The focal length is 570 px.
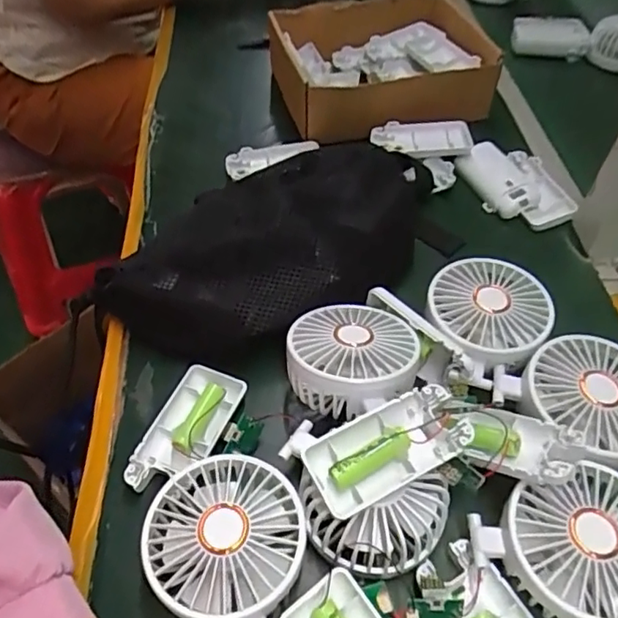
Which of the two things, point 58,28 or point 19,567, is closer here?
point 19,567

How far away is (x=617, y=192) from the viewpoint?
44.7 cm

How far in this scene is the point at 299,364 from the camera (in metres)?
0.36

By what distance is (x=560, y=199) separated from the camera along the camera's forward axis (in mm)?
519

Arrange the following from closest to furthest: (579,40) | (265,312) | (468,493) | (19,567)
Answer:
(19,567)
(468,493)
(265,312)
(579,40)

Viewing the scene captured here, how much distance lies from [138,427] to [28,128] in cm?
65.3

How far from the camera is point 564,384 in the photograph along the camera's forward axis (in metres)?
0.37

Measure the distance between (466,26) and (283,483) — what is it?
51.5 cm

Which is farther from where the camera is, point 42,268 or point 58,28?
point 42,268

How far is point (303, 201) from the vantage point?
45.9 cm

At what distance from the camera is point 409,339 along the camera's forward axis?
38.5 cm

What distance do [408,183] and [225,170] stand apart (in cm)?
17.6

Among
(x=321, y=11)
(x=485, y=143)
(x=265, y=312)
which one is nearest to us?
(x=265, y=312)

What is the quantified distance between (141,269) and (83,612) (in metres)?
0.22

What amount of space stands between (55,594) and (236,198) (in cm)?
32.5

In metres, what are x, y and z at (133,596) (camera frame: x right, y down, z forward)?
(-0.102, 0.168, 0.332)

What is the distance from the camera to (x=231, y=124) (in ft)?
2.10

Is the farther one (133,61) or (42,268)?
(42,268)

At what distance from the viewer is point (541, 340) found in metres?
0.39

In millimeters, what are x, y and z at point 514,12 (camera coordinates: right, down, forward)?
(319, -462, 885)

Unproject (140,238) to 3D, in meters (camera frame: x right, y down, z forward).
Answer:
(-0.148, -0.062, 0.501)

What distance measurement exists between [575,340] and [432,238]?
0.536 feet

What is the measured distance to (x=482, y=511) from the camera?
0.33 meters
